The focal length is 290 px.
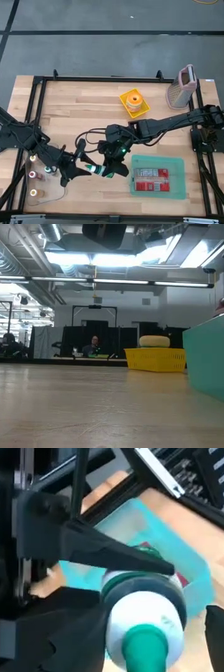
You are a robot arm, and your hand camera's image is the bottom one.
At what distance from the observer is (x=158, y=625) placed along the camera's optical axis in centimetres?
9.3

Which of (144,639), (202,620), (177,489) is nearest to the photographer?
(144,639)

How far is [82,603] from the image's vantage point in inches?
6.32

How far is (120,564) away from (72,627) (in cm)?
6.5

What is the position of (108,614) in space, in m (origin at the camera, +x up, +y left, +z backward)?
(-0.020, 0.001, -0.106)

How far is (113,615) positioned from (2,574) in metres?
0.069

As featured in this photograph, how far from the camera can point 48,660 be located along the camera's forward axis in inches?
2.49

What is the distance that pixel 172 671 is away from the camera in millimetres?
353

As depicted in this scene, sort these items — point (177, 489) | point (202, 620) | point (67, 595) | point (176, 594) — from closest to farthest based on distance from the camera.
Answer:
1. point (176, 594)
2. point (67, 595)
3. point (202, 620)
4. point (177, 489)

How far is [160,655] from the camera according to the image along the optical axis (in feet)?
0.271

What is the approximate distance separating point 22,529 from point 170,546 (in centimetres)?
35.3

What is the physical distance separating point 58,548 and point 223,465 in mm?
651

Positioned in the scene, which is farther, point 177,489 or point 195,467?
point 195,467

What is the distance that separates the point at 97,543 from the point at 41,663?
0.086 m

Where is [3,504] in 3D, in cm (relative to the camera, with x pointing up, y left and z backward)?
(2.7, 5.3, -14.4)

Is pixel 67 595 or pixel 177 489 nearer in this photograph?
pixel 67 595

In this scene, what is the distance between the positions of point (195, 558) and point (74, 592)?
9.35 inches

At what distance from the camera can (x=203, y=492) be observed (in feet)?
2.352

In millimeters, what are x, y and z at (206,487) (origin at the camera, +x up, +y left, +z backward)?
(179, -235, -695)

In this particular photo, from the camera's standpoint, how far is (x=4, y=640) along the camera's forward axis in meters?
0.146

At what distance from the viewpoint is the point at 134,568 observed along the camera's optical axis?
0.143 m

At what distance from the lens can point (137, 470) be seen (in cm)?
63.2

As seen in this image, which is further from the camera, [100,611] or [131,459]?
[131,459]
